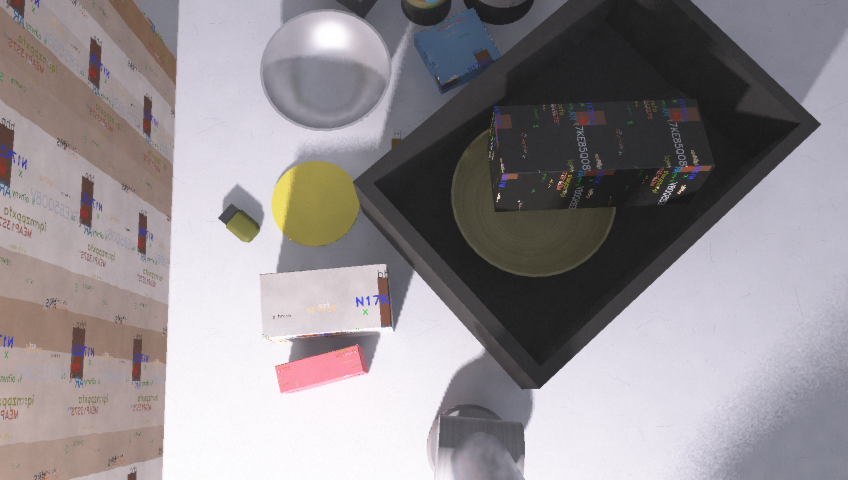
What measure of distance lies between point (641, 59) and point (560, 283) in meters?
0.284

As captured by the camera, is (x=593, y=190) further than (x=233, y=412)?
No

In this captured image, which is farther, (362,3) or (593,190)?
(362,3)

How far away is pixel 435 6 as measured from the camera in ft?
2.696

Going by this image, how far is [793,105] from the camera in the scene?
2.349 feet

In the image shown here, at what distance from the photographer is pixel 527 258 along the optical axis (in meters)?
0.789

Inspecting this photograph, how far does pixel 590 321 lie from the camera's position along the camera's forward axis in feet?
2.203

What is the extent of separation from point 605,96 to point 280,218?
1.301 feet

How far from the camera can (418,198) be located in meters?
0.815

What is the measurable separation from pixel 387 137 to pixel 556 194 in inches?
8.71

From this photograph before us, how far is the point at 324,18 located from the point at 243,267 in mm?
294

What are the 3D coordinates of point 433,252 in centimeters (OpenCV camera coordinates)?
(0.9, 1.2, 68.4)

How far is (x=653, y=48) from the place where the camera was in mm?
823

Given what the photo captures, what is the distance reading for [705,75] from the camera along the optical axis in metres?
0.781

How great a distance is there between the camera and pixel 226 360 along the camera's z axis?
781 mm

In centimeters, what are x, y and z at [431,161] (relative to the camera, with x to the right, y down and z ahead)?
(0.8, -8.6, 79.8)

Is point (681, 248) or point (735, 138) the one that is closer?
point (681, 248)
